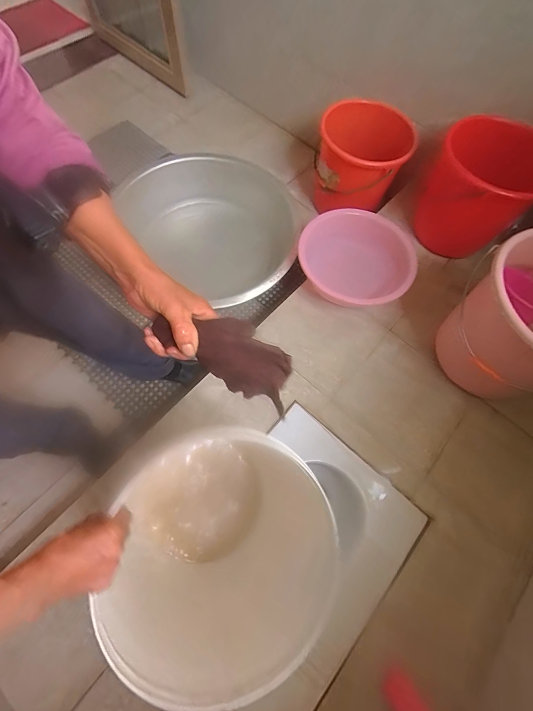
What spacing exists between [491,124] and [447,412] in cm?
74.1

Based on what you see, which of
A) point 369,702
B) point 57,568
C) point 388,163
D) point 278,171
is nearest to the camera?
point 57,568

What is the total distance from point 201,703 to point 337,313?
2.716 feet

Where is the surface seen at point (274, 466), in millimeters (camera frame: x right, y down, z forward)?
(18, 258, 742)

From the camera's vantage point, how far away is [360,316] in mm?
939

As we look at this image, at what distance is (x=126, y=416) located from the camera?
0.960 meters

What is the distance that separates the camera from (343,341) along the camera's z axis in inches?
36.02

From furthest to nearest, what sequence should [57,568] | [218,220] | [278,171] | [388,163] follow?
[278,171]
[218,220]
[388,163]
[57,568]

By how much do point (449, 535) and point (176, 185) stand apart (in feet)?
4.553

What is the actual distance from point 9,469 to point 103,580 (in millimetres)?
813

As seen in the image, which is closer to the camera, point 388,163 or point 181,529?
point 181,529

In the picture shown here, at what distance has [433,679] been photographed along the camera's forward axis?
63.8 cm

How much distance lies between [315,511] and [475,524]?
15.64 inches

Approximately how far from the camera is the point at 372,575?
0.738 meters

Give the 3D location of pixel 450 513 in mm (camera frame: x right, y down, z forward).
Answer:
(446, 383, 775)

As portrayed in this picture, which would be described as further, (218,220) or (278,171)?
(278,171)

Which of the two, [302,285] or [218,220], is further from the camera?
[218,220]

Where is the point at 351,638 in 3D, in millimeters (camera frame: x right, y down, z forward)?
(184, 609, 690)

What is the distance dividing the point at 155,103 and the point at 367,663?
207.7 cm

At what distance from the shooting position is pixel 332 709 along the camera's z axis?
627mm

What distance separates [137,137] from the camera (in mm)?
1320

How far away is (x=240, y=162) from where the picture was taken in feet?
3.579

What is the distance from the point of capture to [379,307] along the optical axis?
3.107ft
